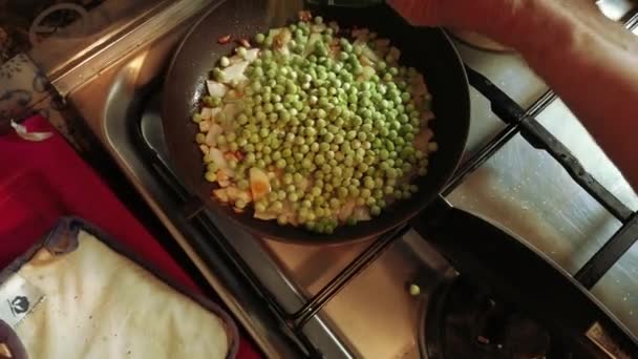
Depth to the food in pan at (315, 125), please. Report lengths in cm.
Roughly 89.3 centimetres
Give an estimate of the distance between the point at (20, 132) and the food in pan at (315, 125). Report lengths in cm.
Roughly 25.0 centimetres
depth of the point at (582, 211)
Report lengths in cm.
Roughly 92.6 centimetres
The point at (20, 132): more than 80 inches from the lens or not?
No
